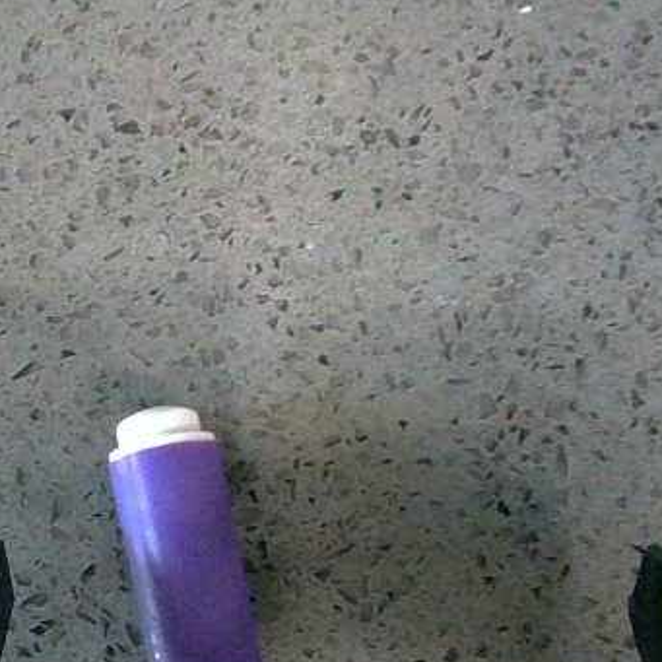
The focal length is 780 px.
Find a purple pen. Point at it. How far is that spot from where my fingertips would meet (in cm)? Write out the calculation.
Where the fingertips would meet: at (314, 576), depth ≈ 10.2 cm
Purple pen: at (165, 464), depth ≈ 10.3 cm
Forward = object depth − fingertip depth = 10.3 − 10.2 = 0.1 cm
Right of the fingertips ≈ -2.0 cm
Down from the fingertips ≈ -1.5 cm
Distance = √(forward² + right² + down²) = √(0.1² + (-2.0)² + (-1.5)²) = 2.5 cm
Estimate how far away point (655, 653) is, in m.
0.099
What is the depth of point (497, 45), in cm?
13.0
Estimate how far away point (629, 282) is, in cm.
12.2
